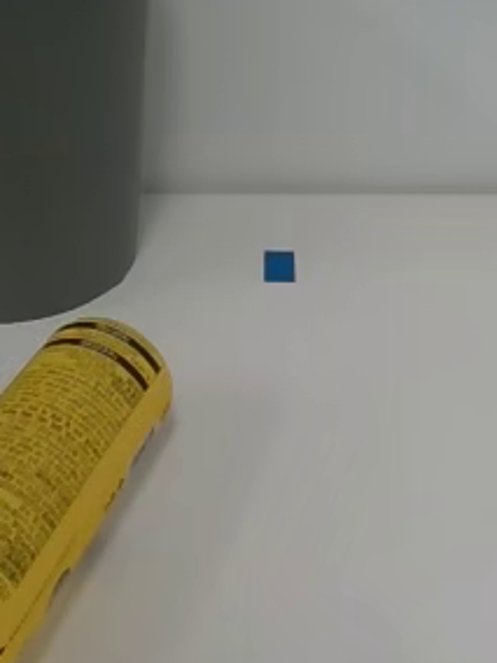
### Quick one: depth of the point @ (17, 521)? I need it in cm.
31.1 cm

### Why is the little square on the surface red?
It's blue, not red.

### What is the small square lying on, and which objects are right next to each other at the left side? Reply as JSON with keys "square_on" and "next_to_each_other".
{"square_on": "white surface", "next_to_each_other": ["yellow cylinder", "dark grey container"]}

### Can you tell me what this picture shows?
A yellow cylinder covered in small print lies on a white surface beside a large dark grey rounded object, with a small blue square farther back.

